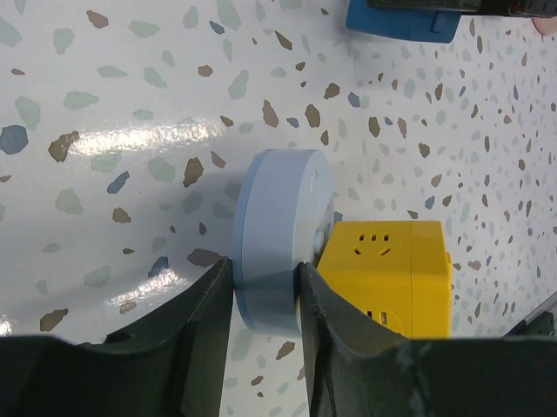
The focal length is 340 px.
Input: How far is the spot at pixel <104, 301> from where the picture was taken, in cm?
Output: 20.0 centimeters from the camera.
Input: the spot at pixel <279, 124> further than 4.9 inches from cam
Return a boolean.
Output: true
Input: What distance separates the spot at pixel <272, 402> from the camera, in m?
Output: It's about 0.267 meters away.
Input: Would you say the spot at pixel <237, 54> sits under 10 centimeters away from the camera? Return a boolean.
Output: false
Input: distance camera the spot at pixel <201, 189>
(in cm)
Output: Depth: 22.9 centimeters.
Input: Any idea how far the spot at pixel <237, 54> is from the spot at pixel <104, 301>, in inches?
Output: About 7.2 inches apart.
